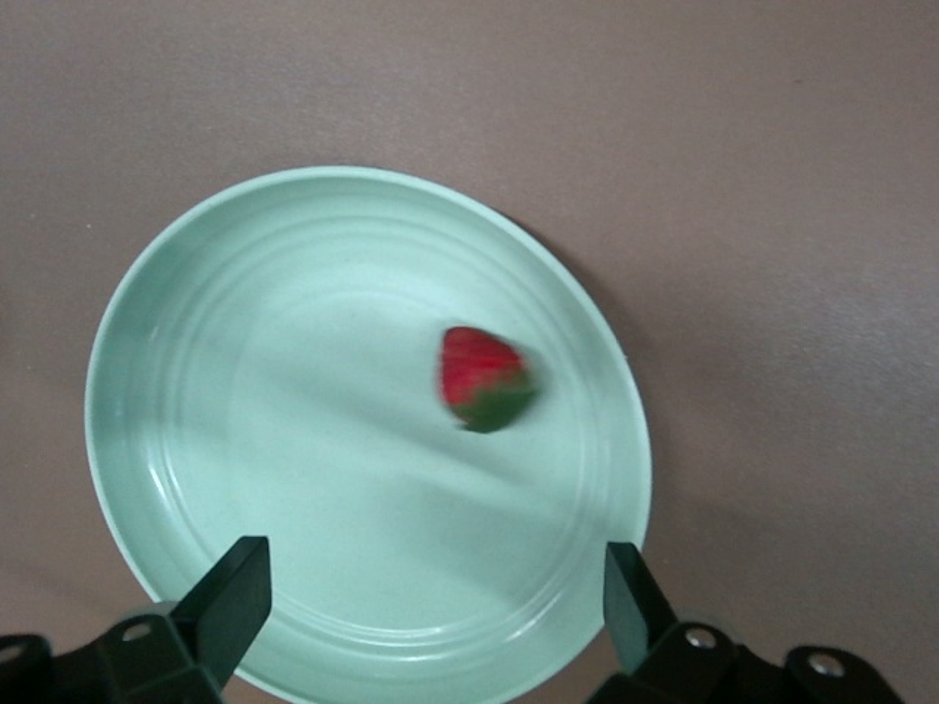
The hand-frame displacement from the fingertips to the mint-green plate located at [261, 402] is 2.8 inches left, 1.6 inches up and 2.2 inches forward.
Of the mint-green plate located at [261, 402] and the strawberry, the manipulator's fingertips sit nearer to the strawberry.
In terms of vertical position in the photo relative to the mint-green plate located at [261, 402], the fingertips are further down.
